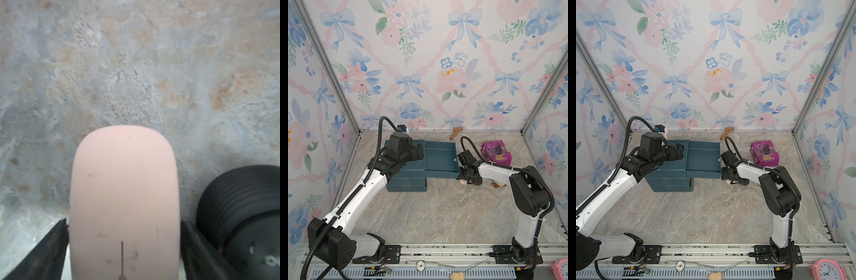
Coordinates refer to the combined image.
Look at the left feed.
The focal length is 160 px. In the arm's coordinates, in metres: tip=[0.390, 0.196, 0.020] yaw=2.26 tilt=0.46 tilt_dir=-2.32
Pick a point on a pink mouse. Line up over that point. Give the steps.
Pink mouse: pixel (124, 194)
Spot straight below the gripper: (127, 229)
Error right in the picture ~ 0.000 m
Error up in the picture ~ 0.026 m
Picture right, in the arm's axes = (cos(yaw), sin(yaw)) = (cos(2.26), sin(2.26)) = (-0.636, 0.772)
Picture up, in the arm's axes = (-sin(yaw), cos(yaw)) = (-0.772, -0.636)
Move = error right * picture right + error up * picture up = 0.000 * (-0.636, 0.772) + 0.026 * (-0.772, -0.636) = (-0.020, -0.017) m
Goal = tip + move = (0.390, 0.196) + (-0.020, -0.017) = (0.370, 0.179) m
Distance to move = sqrt((-0.020)**2 + (-0.017)**2) = 0.026 m
Lined up before moving (within 0.02 m)? 0.026 >= 0.02, so no
